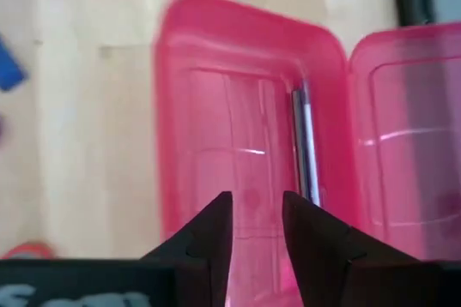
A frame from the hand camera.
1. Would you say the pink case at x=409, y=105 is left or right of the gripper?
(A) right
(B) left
A
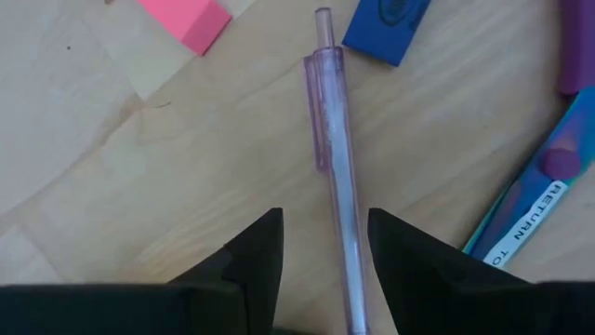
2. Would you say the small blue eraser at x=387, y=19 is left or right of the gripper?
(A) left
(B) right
B
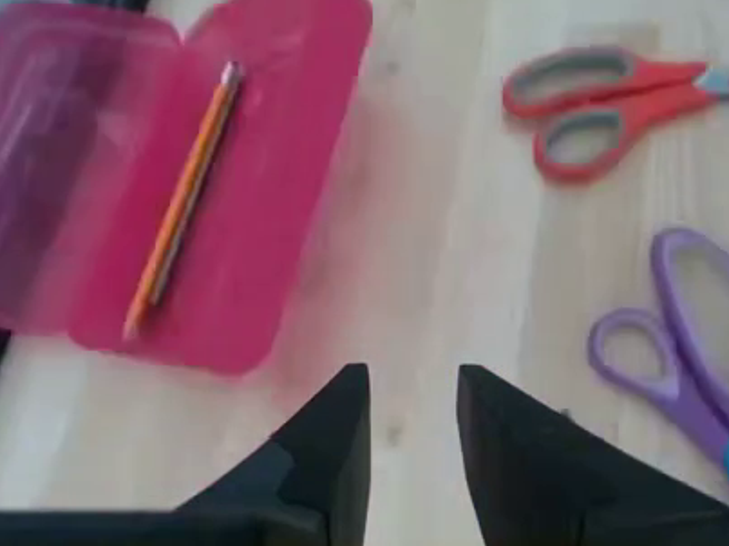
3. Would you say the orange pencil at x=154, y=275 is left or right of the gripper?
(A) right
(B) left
B
